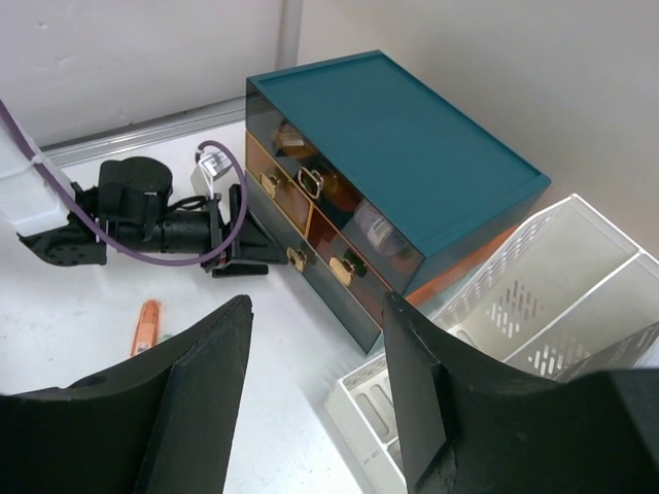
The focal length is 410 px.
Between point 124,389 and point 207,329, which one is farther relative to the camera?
point 207,329

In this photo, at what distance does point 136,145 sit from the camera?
2.404 ft

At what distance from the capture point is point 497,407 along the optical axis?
4.6cm

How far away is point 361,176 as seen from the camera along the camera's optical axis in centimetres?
43.1

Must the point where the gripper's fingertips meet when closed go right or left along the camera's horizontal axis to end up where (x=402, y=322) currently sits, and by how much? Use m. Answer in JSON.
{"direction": "right", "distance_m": 0.024}

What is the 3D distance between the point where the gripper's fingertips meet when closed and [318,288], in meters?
0.444

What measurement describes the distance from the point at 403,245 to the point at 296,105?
22.5 centimetres

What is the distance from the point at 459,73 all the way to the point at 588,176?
0.228 metres

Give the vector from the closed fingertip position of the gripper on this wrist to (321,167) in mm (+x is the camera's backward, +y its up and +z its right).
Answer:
(-308, 112, -6)

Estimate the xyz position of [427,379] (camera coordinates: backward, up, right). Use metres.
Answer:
(-0.079, -0.025, 0.019)

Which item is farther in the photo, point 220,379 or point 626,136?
point 626,136

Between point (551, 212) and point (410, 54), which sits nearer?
point (551, 212)

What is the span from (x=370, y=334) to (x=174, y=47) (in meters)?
0.656

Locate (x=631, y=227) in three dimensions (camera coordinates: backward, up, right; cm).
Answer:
(-47.7, 2.6, 35.6)

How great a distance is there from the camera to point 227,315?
0.118 metres

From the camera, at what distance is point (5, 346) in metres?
0.482

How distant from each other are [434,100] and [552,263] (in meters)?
0.265

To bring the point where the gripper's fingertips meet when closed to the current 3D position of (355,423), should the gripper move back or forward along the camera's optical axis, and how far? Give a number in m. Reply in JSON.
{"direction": "forward", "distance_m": 0.289}

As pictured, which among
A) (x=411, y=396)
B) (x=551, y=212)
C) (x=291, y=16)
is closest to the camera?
(x=411, y=396)

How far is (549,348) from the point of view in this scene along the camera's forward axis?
0.475 m

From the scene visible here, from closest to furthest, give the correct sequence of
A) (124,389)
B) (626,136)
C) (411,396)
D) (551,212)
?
1. (124,389)
2. (411,396)
3. (551,212)
4. (626,136)

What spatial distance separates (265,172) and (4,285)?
1.221 feet

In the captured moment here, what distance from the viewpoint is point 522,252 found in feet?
1.528

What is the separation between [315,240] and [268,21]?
57.5 cm

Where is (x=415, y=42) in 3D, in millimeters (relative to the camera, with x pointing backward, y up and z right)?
(-626, 321, 130)

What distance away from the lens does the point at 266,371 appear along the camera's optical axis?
520 millimetres

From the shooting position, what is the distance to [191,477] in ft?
0.275
